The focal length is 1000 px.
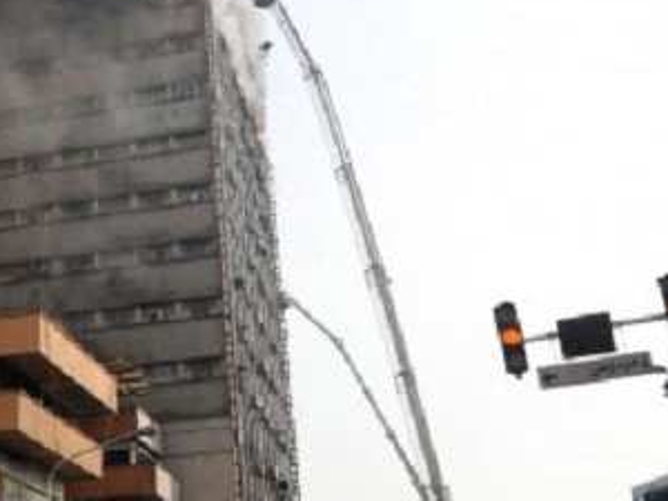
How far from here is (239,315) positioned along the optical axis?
69.0 m

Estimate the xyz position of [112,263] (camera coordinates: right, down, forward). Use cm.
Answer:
(-1520, 90, 6752)

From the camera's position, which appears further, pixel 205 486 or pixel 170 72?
pixel 170 72

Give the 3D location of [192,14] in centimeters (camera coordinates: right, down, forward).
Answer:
(-1070, -1788, 7522)

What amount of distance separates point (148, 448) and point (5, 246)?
858 inches

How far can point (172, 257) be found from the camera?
6693cm

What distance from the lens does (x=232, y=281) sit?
6797 cm

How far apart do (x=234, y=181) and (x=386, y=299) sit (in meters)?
16.4

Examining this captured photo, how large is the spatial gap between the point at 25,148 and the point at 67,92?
217 inches

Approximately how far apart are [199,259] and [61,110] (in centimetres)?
1763

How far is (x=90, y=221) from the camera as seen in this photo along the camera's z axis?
6894 cm

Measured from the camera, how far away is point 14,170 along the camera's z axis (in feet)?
235

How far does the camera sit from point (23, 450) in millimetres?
41782

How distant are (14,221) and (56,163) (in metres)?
5.28

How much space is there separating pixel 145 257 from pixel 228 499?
59.5 ft

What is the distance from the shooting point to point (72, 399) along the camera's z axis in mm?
48673

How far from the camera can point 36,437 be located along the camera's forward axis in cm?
3990

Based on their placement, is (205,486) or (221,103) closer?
(205,486)

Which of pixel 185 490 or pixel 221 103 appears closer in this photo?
pixel 185 490

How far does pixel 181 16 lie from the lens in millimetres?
75387

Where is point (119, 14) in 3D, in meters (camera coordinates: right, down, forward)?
(-16.85, -18.62, 77.35)
